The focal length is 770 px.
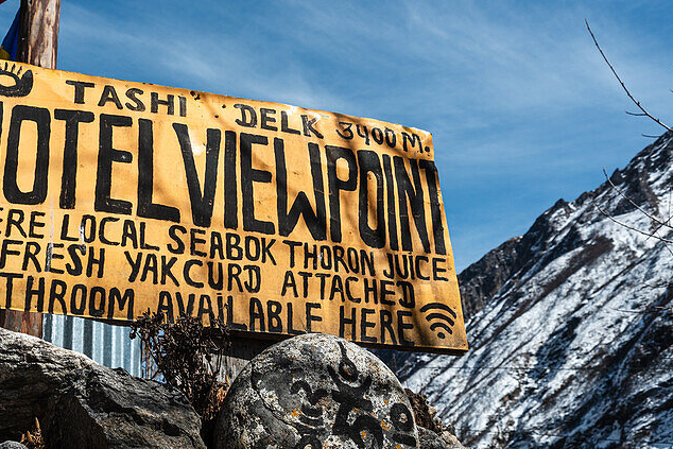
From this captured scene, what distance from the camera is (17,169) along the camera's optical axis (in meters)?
4.32

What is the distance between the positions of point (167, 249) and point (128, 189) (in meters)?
0.45

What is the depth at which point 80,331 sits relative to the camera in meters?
8.24

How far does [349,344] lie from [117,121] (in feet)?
6.57

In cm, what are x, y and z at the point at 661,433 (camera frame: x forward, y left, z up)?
(2353, -942, -614)

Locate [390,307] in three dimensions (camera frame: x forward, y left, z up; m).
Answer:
(4.92, -0.33, -0.52)

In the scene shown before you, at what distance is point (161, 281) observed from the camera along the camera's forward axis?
434cm

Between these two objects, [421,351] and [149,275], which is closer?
[149,275]

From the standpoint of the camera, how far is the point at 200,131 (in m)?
4.92

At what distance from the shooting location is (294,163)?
5071mm

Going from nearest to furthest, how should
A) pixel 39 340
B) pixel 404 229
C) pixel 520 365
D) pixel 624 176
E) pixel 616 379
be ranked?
pixel 39 340 < pixel 404 229 < pixel 616 379 < pixel 520 365 < pixel 624 176

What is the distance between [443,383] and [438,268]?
1204 inches

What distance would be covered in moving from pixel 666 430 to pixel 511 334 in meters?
15.6

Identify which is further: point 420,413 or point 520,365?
point 520,365

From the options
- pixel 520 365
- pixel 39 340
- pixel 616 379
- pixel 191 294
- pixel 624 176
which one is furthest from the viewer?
pixel 624 176

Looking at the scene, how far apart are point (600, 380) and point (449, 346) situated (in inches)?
1055

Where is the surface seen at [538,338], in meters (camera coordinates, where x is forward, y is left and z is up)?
(36.59, -9.18, -5.25)

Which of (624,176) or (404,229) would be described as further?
(624,176)

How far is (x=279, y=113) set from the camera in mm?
5214

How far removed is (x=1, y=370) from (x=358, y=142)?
2872 mm

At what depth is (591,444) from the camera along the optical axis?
84.4 feet

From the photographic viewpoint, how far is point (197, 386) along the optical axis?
397cm

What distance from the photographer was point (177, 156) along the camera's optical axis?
4757 mm
